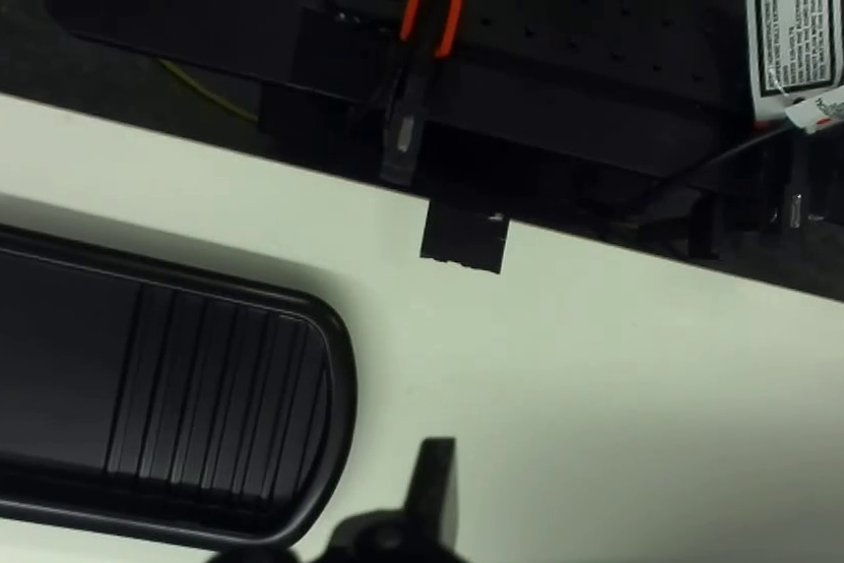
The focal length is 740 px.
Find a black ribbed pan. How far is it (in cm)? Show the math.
Position in the image: (112, 389)
Endpoints: (79, 527), (121, 253)
Size in pixels = √((121 - 79)² + (527 - 253)²) = 277 px
True size ≈ 15.6 cm
Depth = focal length × true size / size in pixels = 740 × 15.6 / 277 = 41.7 cm
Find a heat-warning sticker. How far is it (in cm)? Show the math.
Position in the image: (793, 47)
Endpoints: (751, 60), (842, 56)
Size in pixels = √((842 - 751)² + (60 - 56)²) = 91 px
True size ≈ 5.1 cm
Depth = focal length × true size / size in pixels = 740 × 5.1 / 91 = 41.5 cm
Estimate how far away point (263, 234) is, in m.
0.44
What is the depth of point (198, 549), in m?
0.43
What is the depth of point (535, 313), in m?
0.47
